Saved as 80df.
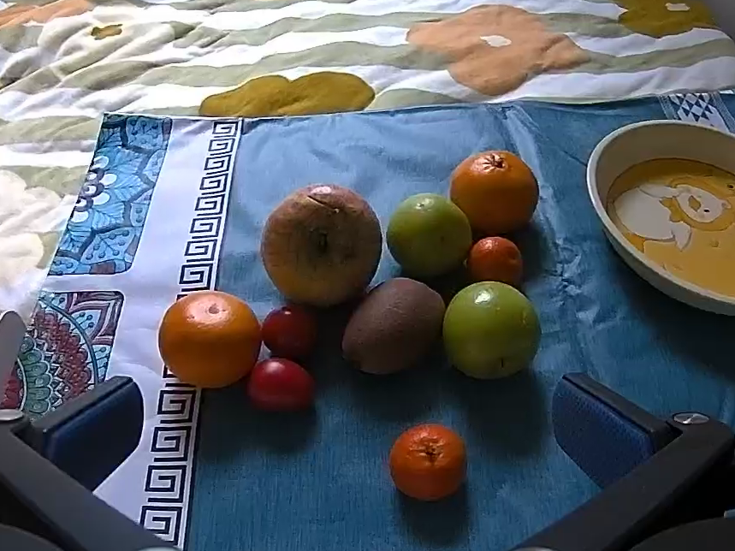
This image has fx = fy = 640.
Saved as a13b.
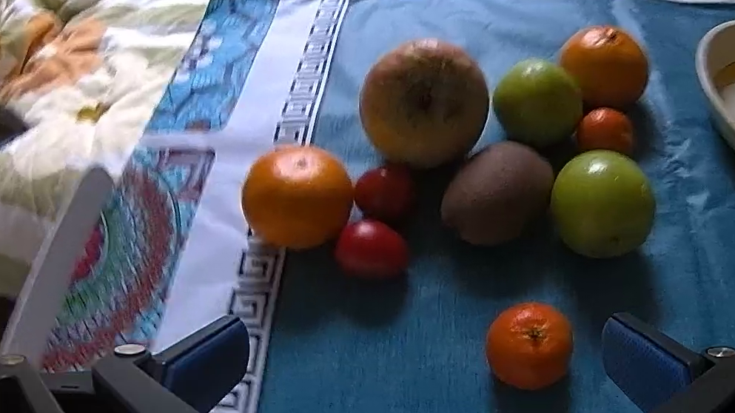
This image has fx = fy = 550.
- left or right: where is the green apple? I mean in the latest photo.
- Right
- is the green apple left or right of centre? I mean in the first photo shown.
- Right
